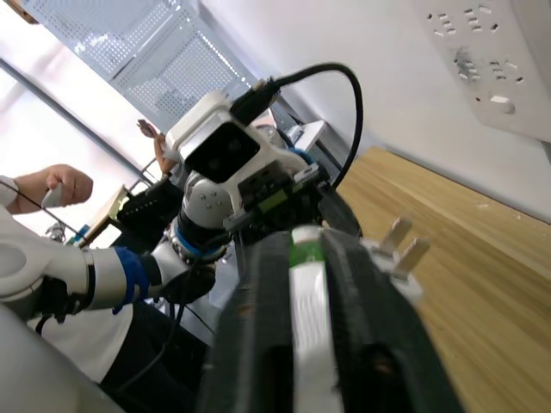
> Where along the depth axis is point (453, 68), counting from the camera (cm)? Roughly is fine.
~26 cm
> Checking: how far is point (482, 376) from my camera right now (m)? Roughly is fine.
~0.31 m
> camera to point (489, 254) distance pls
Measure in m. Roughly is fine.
~0.38 m
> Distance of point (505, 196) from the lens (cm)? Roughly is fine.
~43 cm
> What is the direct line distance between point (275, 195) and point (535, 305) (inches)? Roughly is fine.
~11 in
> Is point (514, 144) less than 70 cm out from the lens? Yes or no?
yes
